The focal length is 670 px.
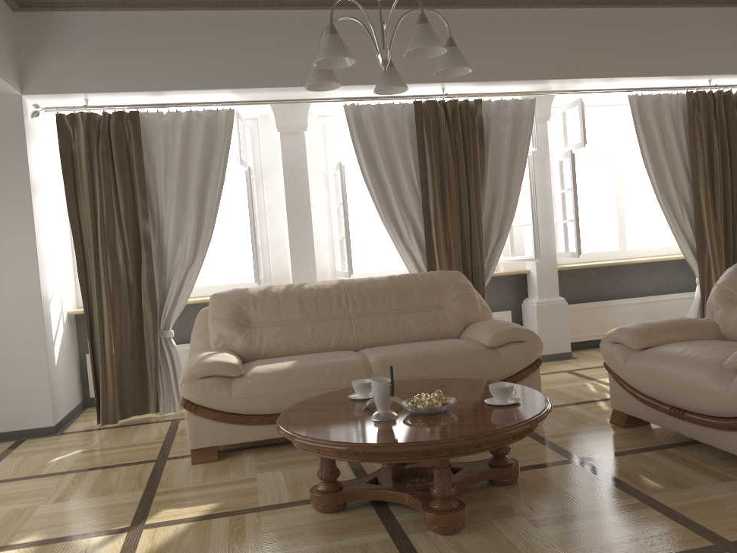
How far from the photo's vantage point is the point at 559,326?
19.2 feet

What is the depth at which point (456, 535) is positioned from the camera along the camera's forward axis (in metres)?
2.46

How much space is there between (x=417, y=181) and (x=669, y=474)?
298 centimetres

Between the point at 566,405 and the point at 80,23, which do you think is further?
the point at 80,23

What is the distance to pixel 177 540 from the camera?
2636mm

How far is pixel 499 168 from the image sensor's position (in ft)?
17.7

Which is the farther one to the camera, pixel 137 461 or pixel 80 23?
pixel 80 23

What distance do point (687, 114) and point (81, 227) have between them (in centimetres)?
494

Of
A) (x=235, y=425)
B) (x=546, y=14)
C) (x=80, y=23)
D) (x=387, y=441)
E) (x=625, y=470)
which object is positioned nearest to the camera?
(x=387, y=441)

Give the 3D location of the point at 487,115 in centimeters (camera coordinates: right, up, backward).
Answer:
(95, 129, -536)

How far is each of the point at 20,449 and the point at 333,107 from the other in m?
3.44

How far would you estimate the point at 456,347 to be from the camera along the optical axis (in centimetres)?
397

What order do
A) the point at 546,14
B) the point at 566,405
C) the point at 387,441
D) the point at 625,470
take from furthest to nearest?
the point at 546,14 > the point at 566,405 > the point at 625,470 > the point at 387,441

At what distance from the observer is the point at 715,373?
2899mm

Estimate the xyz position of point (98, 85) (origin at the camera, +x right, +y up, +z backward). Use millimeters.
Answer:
(-1848, 1306, -4621)

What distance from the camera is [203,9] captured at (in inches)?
186

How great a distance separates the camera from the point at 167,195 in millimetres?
4895

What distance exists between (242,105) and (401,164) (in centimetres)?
127

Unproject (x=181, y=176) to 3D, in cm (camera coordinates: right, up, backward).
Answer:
(-136, 73, -490)

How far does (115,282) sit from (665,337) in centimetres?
357

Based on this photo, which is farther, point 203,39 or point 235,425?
point 203,39

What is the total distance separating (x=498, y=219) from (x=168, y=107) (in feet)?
8.68

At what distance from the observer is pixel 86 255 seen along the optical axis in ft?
15.6
